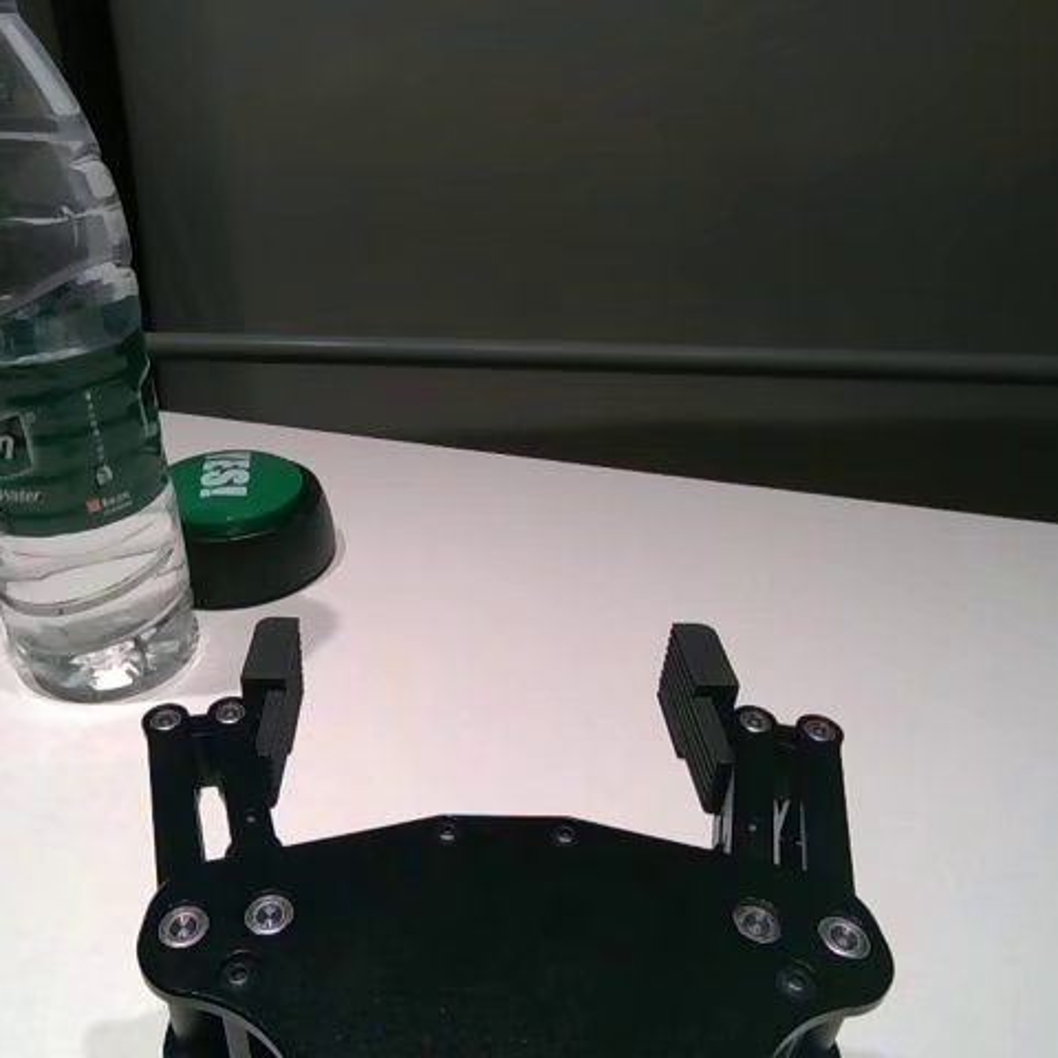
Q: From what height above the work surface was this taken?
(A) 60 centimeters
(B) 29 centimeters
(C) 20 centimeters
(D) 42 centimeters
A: (C)
